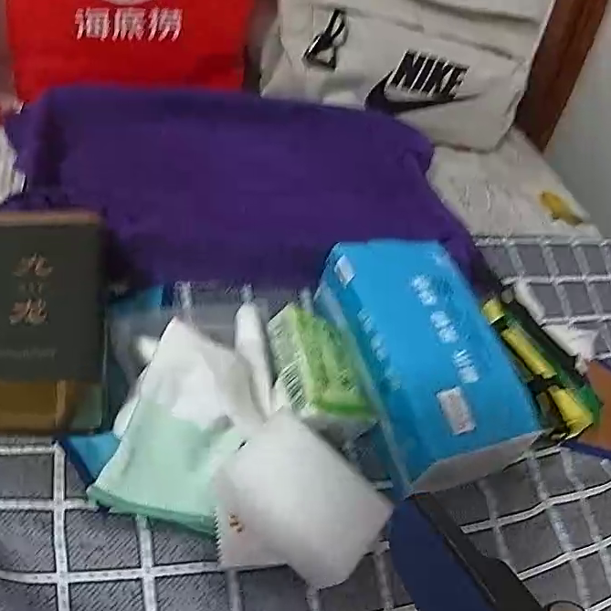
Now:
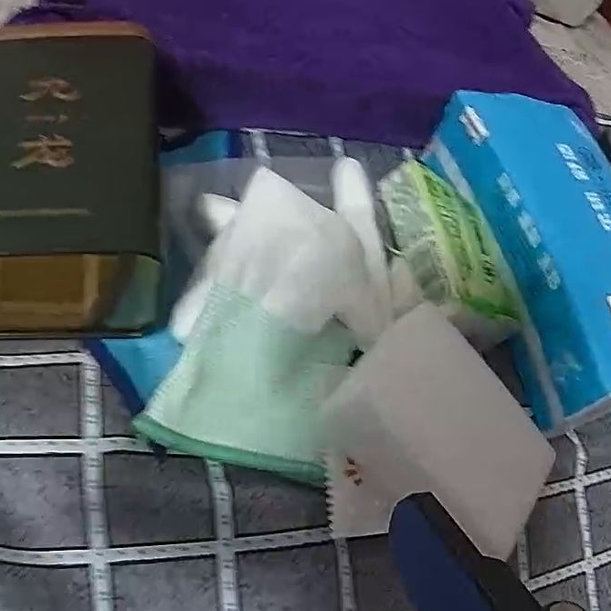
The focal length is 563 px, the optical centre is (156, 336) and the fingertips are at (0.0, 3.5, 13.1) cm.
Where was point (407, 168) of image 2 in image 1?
[287, 310]
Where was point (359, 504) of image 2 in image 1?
[241, 546]
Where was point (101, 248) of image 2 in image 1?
[67, 377]
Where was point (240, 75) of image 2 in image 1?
[172, 241]
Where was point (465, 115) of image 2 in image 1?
[336, 265]
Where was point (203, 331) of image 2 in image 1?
[133, 429]
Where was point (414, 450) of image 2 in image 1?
[276, 511]
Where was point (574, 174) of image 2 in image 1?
[424, 301]
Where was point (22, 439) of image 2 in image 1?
[12, 500]
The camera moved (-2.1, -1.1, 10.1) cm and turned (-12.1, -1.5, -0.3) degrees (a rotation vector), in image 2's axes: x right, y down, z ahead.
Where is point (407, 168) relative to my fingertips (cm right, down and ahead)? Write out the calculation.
Same point in image 1: (287, 310)
Lens distortion: too large to triangulate
Depth ≈ 21.3 cm
Right of the camera ≈ 10.6 cm
Down from the camera ≈ -7.1 cm
Offset = (right, down, depth) − fingertips = (10.6, -7.1, 21.3) − (0.0, 3.5, 13.1) = (10.6, -10.6, 8.2) cm
If I closed now, would that point be between the fingertips? no
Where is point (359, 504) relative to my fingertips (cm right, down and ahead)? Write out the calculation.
Same point in image 1: (241, 546)
Lens distortion: too large to triangulate
Depth ≈ 17.8 cm
Right of the camera ≈ 6.9 cm
Down from the camera ≈ 5.7 cm
Offset = (right, down, depth) − fingertips = (6.9, 5.7, 17.8) − (0.0, 3.5, 13.1) = (6.9, 2.2, 4.7) cm
If I closed now, would that point be between the fingertips? no
